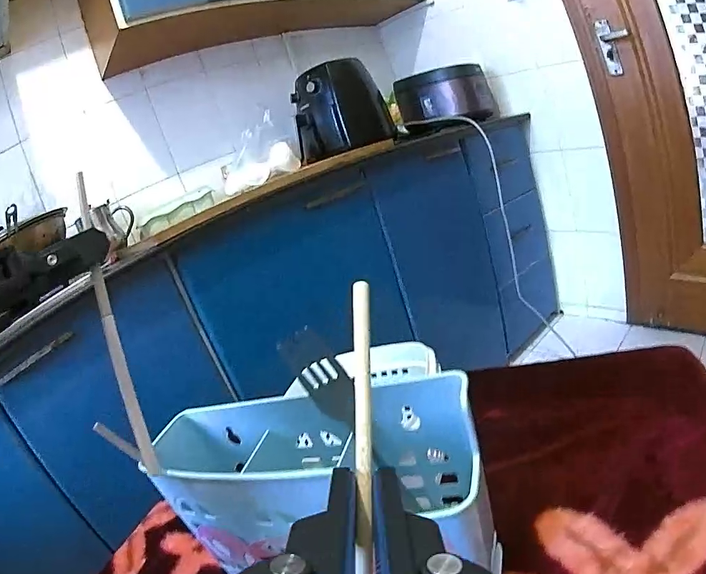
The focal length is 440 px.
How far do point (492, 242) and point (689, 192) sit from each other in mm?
668

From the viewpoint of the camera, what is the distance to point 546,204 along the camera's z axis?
4.839ft

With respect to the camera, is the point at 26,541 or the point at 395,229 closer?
the point at 26,541

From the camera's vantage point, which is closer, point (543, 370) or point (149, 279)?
point (543, 370)

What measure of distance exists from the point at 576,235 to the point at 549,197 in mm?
163

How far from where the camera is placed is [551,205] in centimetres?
145.8

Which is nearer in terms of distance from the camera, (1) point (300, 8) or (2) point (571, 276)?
(1) point (300, 8)

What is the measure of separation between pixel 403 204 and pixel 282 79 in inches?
28.22

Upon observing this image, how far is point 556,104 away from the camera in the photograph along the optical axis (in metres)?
1.276

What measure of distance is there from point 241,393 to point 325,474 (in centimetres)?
67.6

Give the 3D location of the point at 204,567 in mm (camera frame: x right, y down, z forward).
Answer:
(-130, 232, 300)

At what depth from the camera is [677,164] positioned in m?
1.021

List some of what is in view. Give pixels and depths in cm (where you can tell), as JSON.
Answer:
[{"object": "dark red flowered cloth", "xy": [609, 446], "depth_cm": 28.5}, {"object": "light blue utensil caddy", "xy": [316, 467]}, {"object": "black slotted spatula", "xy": [320, 377], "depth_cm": 22.7}, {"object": "pale wooden chopstick", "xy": [360, 373]}]

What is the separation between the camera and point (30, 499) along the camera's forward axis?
0.535m

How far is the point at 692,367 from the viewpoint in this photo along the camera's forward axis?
325 mm

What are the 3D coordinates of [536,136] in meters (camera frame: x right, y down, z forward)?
(0.627, -0.552, 1.385)

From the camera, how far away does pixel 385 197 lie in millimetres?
1012

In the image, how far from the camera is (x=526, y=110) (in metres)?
1.367
